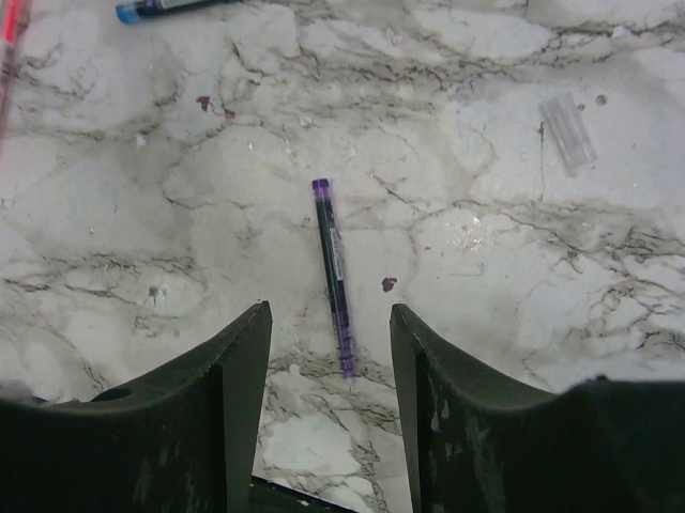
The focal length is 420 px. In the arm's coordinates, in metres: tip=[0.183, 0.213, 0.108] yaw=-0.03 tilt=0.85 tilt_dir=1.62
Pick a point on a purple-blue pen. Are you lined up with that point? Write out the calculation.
Purple-blue pen: pixel (322, 187)
Spot straight below the gripper: (352, 288)
Offset right in the picture ≈ -0.016 m
Offset up in the picture ≈ 0.059 m
Picture right, in the arm's axes = (cos(yaw), sin(yaw)) = (cos(-0.03), sin(-0.03)) = (1.000, -0.030)
Picture up, in the arm's axes = (-sin(yaw), cos(yaw)) = (0.030, 1.000)
Move = offset right * picture right + offset up * picture up = -0.016 * (1.000, -0.030) + 0.059 * (0.030, 1.000) = (-0.014, 0.059) m
Target = tip + move = (0.183, 0.213) + (-0.014, 0.059) = (0.169, 0.272) m
Distance to move = sqrt((-0.014)^2 + 0.059^2) = 0.061 m
Lined up (within 0.02 m)? 0.061 >= 0.02, so no
